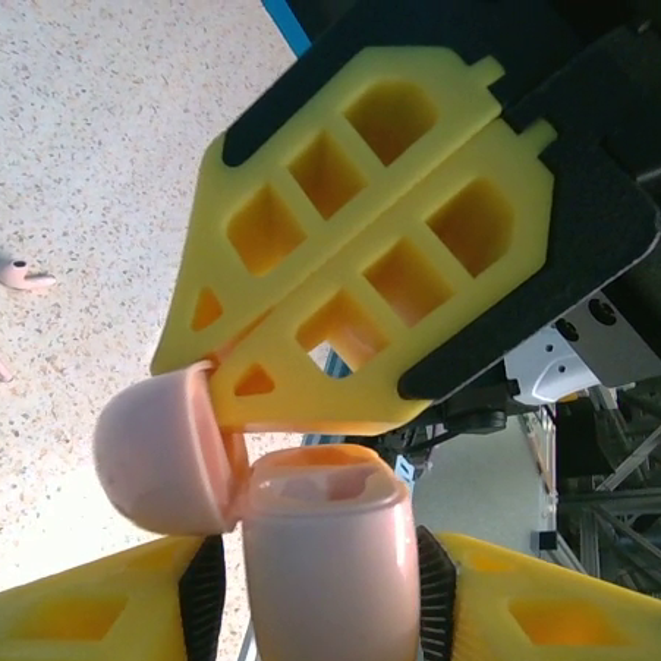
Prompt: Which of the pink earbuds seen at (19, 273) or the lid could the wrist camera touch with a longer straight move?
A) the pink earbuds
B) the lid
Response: A) the pink earbuds

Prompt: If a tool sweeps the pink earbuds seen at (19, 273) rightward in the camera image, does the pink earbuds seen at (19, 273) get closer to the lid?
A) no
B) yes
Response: B) yes

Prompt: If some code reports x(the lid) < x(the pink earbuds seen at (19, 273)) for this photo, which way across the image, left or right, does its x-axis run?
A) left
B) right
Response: A) left

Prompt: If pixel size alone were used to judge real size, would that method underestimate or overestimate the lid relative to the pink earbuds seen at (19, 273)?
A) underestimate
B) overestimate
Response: B) overestimate

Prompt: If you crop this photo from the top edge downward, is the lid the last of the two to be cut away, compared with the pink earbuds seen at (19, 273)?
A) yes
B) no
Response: A) yes

